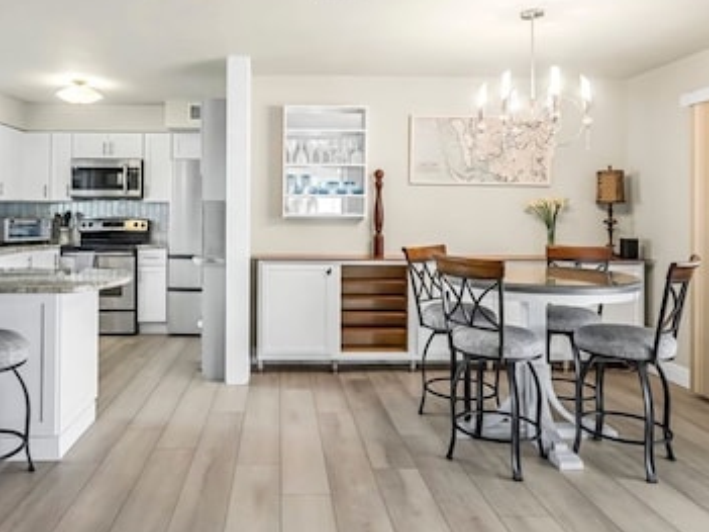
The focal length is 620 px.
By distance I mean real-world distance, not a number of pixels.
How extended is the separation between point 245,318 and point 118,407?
111 cm

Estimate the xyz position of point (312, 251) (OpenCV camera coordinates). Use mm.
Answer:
(-388, -136, 5458)

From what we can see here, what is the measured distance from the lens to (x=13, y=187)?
611 cm

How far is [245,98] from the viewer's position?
452cm

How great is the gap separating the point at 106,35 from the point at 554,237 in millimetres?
4029

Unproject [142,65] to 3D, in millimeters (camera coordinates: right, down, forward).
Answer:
(-1692, -1593, 4678)

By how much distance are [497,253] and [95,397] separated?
11.4 ft

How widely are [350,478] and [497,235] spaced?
124 inches

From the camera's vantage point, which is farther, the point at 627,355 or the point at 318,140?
the point at 318,140

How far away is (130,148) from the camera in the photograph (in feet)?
20.8

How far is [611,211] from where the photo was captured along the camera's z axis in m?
5.64

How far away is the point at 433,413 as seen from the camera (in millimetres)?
4132

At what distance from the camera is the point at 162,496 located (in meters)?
2.79

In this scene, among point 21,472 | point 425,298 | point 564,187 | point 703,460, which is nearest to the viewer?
point 21,472

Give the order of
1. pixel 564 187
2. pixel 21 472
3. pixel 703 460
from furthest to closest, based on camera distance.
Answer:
pixel 564 187, pixel 703 460, pixel 21 472

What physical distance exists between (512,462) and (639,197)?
3126mm

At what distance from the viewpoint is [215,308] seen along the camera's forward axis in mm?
4808

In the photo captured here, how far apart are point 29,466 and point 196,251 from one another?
333 cm

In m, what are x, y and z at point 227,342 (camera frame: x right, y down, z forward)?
(-0.96, 0.56, 4.64)

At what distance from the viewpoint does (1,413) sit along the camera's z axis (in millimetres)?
3062

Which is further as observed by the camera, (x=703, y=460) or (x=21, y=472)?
(x=703, y=460)

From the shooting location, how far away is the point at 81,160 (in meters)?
6.30

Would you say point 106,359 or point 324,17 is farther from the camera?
point 106,359
